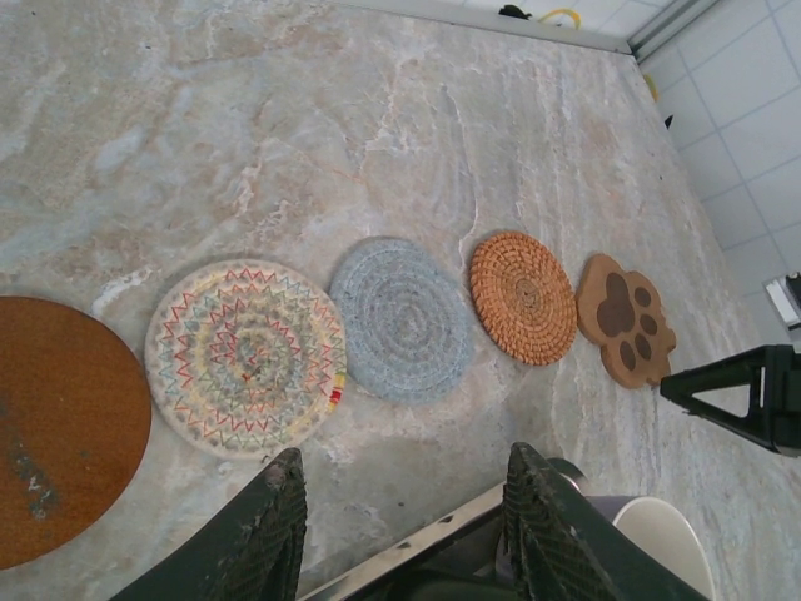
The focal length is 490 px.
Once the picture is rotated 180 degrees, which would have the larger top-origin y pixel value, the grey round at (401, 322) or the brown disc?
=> The grey round
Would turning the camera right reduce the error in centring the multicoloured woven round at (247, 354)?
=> No
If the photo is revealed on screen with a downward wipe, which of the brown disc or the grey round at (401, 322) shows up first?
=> The grey round
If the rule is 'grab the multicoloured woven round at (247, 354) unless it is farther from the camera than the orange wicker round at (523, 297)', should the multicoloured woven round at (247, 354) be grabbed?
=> Yes
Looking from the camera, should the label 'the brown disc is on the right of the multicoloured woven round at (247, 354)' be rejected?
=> Yes
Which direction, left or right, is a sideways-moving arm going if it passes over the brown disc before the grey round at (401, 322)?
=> Right
